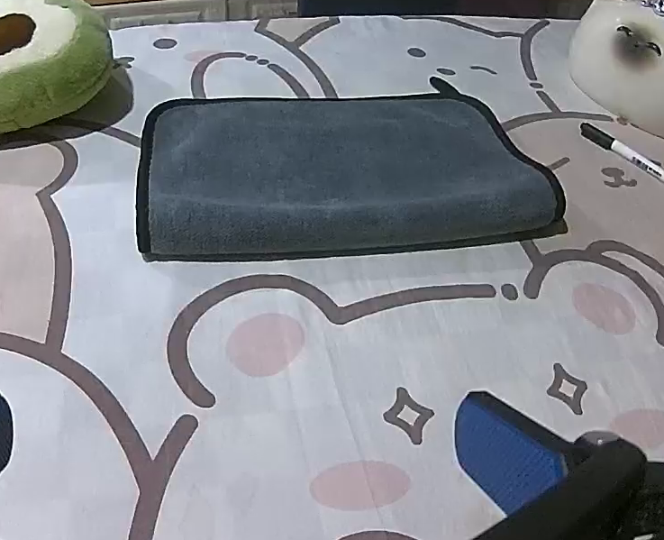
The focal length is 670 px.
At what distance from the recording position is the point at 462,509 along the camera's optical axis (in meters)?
0.317

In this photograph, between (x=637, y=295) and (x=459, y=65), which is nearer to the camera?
(x=637, y=295)

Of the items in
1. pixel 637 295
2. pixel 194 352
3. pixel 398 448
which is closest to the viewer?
pixel 398 448

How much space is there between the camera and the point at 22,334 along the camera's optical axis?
1.200 ft

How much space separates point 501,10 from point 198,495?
209.2 cm

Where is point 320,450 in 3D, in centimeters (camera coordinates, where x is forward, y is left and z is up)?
(33.4, 0.5, -9.1)

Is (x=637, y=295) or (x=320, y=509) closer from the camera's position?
(x=320, y=509)

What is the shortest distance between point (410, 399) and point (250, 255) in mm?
142

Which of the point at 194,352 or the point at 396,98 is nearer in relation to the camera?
the point at 194,352

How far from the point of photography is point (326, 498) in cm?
31.5

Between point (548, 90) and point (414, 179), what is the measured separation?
24.6 centimetres

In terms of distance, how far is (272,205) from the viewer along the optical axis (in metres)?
0.434

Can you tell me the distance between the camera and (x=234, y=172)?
471 millimetres

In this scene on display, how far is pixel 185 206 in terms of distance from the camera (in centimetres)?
41.0

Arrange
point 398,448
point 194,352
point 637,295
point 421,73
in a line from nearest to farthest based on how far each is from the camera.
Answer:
1. point 398,448
2. point 194,352
3. point 637,295
4. point 421,73

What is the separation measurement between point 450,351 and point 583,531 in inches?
12.40

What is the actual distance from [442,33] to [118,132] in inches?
15.16

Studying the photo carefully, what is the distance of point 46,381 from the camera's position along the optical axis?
343mm

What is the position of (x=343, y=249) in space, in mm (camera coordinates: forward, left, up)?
(443, -8, 13)

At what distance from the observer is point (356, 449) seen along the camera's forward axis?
1.105 feet

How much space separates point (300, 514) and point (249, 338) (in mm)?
113

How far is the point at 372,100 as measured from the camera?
571 millimetres

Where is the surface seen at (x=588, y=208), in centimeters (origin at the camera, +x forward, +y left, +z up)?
(50.4, -20.4, 4.6)
